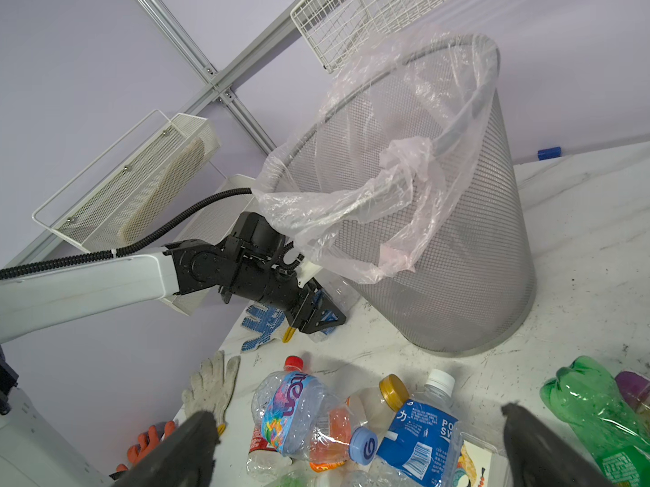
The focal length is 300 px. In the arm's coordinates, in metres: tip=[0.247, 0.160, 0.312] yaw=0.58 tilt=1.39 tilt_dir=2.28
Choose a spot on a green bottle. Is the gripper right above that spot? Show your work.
Green bottle: at (580, 396)
Spot straight below the gripper: below the image
Error right in the image ≈ 0.077 m
Error up in the image ≈ 0.079 m
Image right, in the arm's axes = (cos(yaw), sin(yaw)) = (cos(0.58), sin(0.58)) = (0.836, 0.548)
Image up, in the arm's axes = (-sin(yaw), cos(yaw)) = (-0.548, 0.836)
Move = error right × image right + error up × image up = 0.077 × (0.836, 0.548) + 0.079 × (-0.548, 0.836) = (0.021, 0.108) m
Goal = tip + move = (0.247, 0.160) + (0.021, 0.108) = (0.268, 0.268) m
Distance to move = √(0.021² + 0.108²) = 0.110 m
Lined up (within 0.02 m)? 0.110 ≥ 0.02, so no
